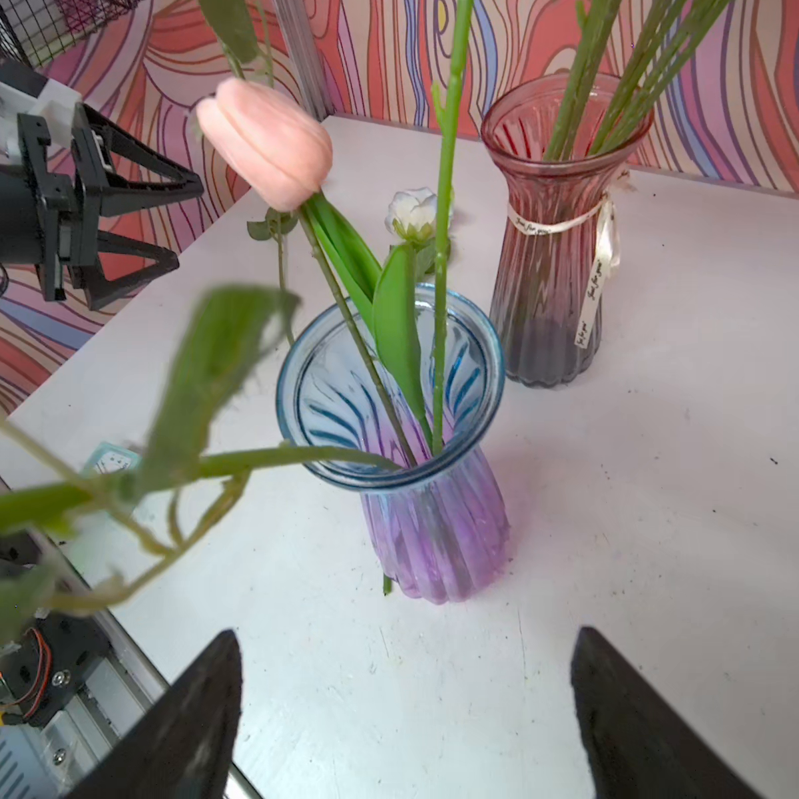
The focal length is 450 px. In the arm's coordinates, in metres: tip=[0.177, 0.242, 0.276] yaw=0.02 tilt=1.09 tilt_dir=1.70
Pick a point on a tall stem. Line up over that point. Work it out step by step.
Tall stem: at (447, 174)
Going straight down, the gripper lands at: (473, 710)
Offset right in the image ≈ 0.023 m (as if seen from straight overhead; perspective puts the point's pixel left of the landing spot)
Offset up in the image ≈ 0.141 m
Image right, in the arm's axes = (cos(yaw), sin(yaw)) = (cos(0.02), sin(0.02)) = (1.000, 0.020)
Image up, in the arm's axes = (-sin(yaw), cos(yaw)) = (-0.020, 1.000)
Move = offset right · image right + offset up · image up = 0.023 · (1.000, 0.020) + 0.141 · (-0.020, 1.000) = (0.020, 0.141) m
Goal = tip + move = (0.177, 0.242) + (0.020, 0.141) = (0.197, 0.383) m
Length of the move = √(0.020² + 0.141²) = 0.142 m
Lined up before moving (within 0.02 m)? 0.142 ≥ 0.02, so no
